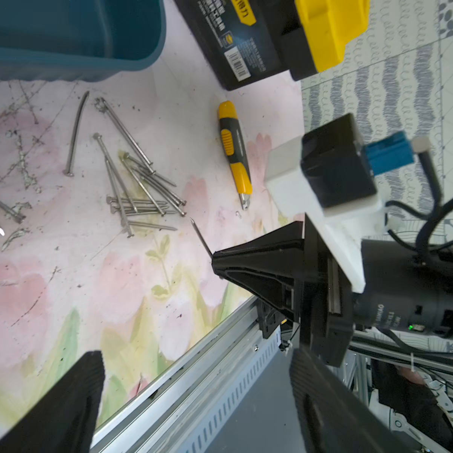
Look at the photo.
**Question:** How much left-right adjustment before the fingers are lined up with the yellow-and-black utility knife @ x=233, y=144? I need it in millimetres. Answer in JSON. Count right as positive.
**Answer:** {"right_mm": 53}

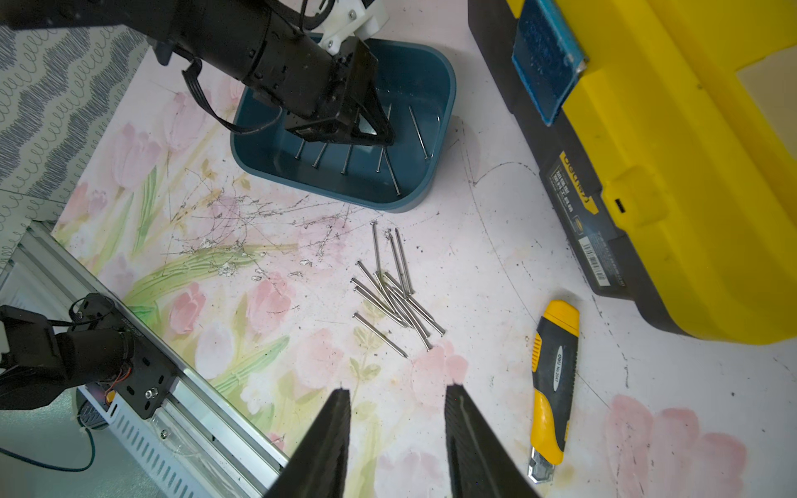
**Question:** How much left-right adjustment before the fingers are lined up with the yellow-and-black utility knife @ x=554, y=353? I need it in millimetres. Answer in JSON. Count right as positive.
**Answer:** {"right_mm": 145}

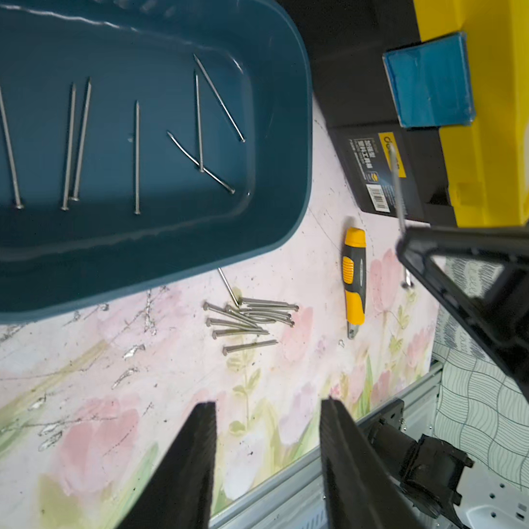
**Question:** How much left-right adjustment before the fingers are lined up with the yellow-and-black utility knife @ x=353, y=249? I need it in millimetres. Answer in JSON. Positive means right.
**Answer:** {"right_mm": 109}

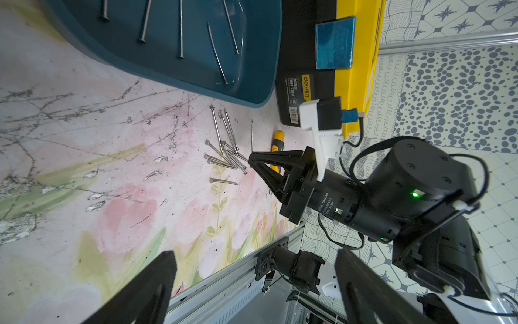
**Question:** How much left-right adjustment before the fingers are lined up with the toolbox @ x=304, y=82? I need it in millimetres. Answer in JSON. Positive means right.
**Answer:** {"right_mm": 99}

